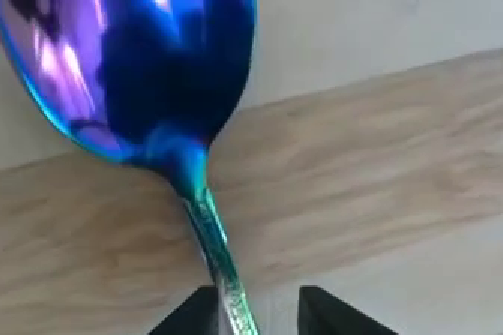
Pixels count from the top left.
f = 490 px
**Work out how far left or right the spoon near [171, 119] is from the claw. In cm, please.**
1.9 cm left

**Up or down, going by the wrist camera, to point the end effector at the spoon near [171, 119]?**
up

